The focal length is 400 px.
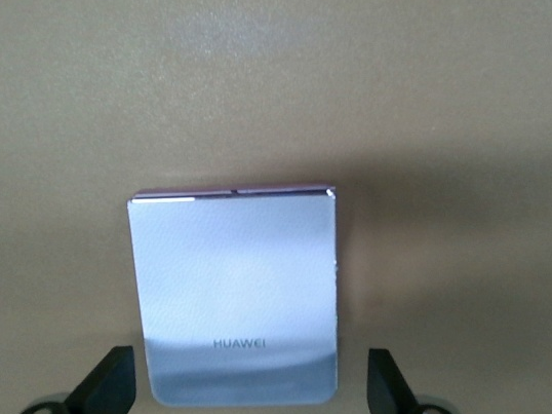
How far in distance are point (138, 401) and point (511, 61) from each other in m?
0.205

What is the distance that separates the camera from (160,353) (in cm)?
14.7

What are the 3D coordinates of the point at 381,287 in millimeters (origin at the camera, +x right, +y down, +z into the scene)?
(42, 32, 158)

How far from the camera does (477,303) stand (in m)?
0.155

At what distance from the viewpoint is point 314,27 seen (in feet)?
0.470

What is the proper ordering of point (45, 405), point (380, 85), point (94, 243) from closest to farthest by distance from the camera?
point (45, 405), point (380, 85), point (94, 243)

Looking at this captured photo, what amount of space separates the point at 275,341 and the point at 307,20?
0.382ft

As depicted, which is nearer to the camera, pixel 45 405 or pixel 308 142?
pixel 45 405

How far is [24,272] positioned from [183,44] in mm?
118

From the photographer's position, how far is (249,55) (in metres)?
0.147

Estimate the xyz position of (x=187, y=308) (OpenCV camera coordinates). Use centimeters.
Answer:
(-3.2, 3.7, 14.3)

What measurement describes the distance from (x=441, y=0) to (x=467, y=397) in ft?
0.510

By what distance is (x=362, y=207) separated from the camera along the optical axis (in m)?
0.153

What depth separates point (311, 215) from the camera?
134 millimetres

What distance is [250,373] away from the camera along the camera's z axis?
0.477ft

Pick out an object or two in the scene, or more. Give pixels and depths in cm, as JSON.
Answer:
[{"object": "phone", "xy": [236, 294], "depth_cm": 14.1}]

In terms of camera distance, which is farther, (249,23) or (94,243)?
(94,243)

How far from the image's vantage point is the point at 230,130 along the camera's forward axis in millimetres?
152
